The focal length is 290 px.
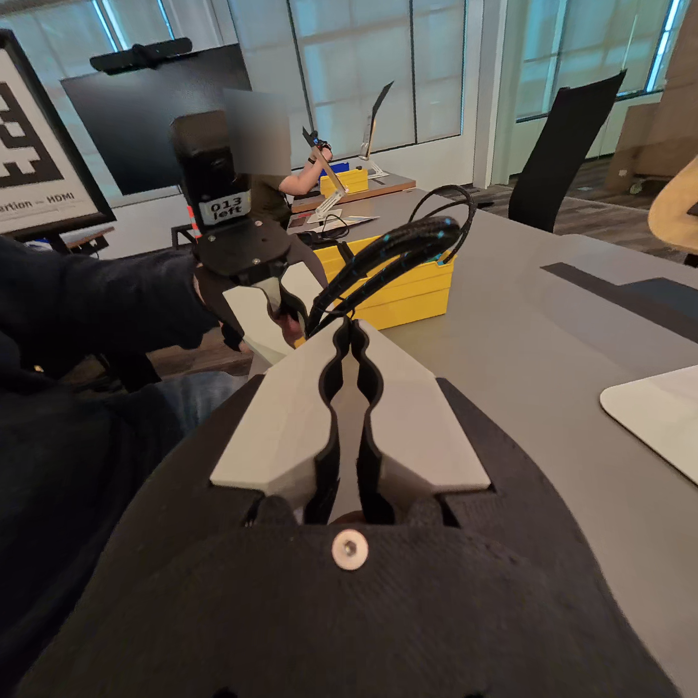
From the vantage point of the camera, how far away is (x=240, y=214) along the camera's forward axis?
0.242m

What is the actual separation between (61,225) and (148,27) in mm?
4789

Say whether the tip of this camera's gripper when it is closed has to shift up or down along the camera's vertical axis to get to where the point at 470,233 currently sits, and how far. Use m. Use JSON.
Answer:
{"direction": "up", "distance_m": 0.319}

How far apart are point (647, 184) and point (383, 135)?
330.0 cm

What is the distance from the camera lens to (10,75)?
517 mm

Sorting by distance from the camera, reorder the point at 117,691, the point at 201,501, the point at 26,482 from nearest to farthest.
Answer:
the point at 117,691 → the point at 201,501 → the point at 26,482

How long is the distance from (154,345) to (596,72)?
646.3cm

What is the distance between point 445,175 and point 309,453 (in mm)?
5709

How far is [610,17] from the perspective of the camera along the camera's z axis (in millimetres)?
3770

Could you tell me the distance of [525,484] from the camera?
0.211ft

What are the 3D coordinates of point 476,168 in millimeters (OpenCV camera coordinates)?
(2047, -2905, 4704)

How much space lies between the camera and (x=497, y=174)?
460.0cm

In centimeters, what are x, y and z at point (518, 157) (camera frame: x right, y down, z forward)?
(263.0, -296.9, 454.2)

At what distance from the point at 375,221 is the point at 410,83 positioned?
14.473 feet

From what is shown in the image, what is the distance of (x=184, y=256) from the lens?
0.341m

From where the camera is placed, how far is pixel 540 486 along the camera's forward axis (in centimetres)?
6.4

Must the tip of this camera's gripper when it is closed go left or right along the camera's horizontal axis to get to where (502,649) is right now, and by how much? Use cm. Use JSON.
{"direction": "right", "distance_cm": 2.1}

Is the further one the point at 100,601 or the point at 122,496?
the point at 122,496

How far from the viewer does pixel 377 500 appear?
26.5 cm

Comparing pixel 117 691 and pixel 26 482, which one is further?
pixel 26 482

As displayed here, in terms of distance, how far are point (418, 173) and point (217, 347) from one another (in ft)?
14.419

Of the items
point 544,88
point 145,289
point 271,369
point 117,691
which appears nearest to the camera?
point 117,691

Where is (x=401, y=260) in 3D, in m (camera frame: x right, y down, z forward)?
(0.019, -0.032, 0.106)

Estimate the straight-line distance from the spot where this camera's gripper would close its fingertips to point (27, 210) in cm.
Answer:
80.8

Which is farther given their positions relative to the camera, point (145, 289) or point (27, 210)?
point (27, 210)

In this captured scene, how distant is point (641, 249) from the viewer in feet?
6.709

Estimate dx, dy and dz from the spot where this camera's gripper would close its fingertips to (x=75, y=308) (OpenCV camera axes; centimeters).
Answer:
(-31.8, -3.2, 18.7)
